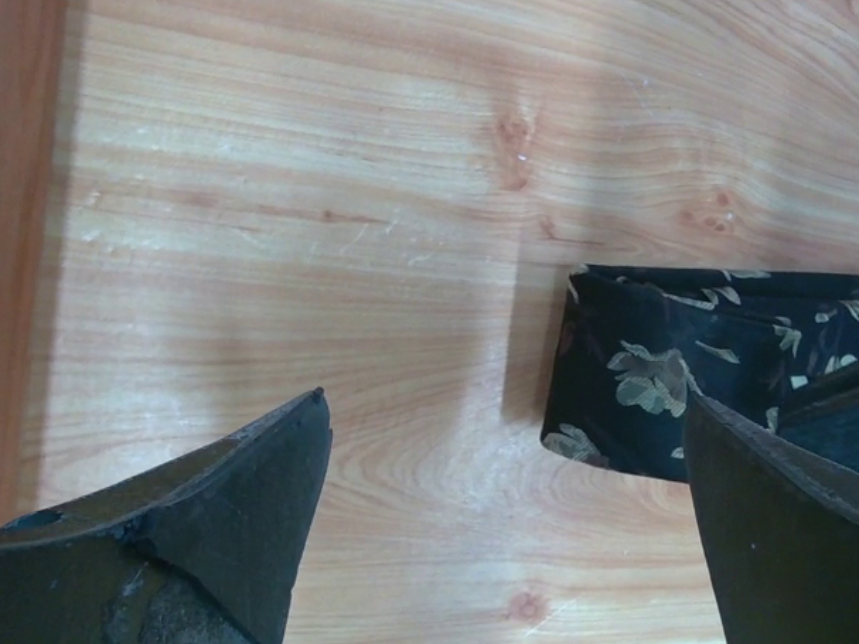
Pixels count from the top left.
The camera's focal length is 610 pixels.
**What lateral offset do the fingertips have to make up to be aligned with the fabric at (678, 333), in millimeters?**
right 52mm

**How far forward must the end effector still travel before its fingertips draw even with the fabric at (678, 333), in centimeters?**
3.7cm

